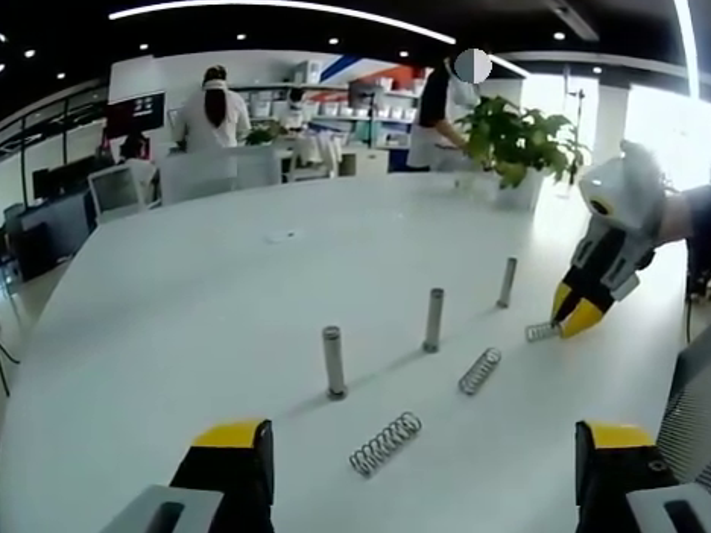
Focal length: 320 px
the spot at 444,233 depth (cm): 59.4
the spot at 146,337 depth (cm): 28.2
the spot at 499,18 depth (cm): 293.0
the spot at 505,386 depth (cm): 22.6
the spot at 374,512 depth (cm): 13.8
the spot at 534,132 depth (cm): 63.2
